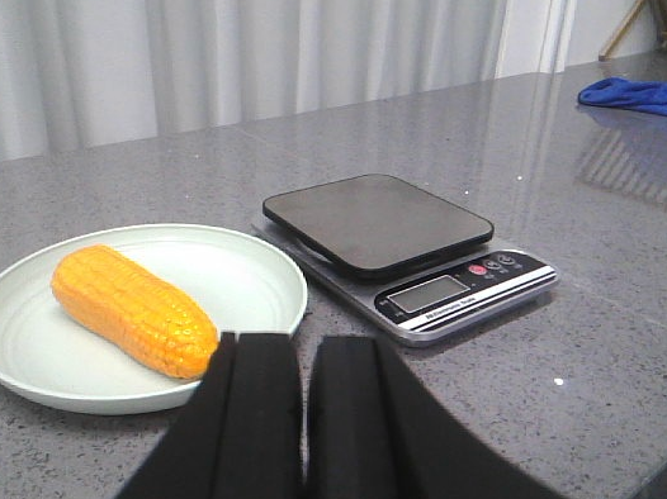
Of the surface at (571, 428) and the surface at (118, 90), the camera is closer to the surface at (571, 428).
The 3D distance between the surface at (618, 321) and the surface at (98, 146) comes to 589 millimeters.
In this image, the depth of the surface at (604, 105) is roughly 940 millimeters.
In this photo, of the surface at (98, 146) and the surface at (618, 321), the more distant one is the surface at (98, 146).
